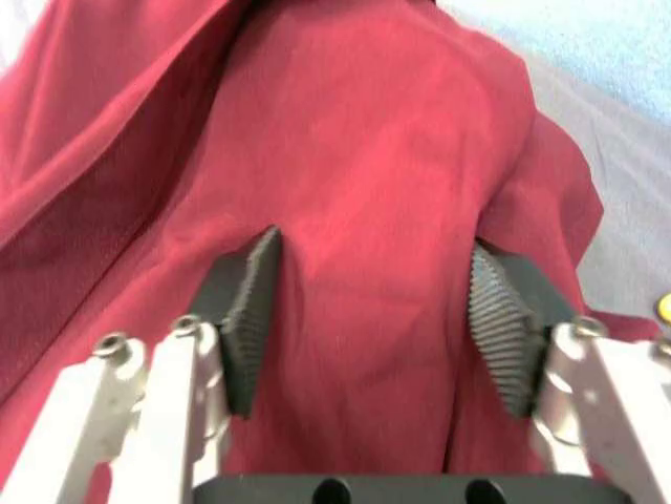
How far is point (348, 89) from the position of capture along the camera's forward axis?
0.488 feet

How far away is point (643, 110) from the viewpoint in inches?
12.53

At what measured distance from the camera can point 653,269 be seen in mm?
212

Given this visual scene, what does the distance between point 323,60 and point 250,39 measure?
39mm

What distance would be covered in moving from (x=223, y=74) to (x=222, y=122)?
0.064 feet

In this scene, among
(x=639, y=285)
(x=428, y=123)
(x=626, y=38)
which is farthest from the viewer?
(x=626, y=38)

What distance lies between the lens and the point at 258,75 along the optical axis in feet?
0.522

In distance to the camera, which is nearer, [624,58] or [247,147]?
[247,147]

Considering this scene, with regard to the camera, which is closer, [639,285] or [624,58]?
[639,285]

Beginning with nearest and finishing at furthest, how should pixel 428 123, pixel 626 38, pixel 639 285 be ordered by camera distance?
pixel 428 123
pixel 639 285
pixel 626 38

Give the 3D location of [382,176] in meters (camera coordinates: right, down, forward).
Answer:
(0.020, -0.022, 0.132)

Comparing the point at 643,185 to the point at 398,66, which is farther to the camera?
the point at 643,185

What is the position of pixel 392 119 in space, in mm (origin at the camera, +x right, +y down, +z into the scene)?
(25, -41, 140)

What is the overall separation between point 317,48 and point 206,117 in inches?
2.27

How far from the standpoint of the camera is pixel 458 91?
5.31 inches

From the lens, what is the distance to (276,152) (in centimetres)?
15.1

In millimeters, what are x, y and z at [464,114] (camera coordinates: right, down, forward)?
(52, -40, 132)

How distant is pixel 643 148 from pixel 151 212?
0.357 meters

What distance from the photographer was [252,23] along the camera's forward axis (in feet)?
0.536

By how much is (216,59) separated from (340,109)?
65 mm

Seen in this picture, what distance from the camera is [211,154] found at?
15.6cm

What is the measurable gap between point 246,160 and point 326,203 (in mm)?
42

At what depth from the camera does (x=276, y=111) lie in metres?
0.154
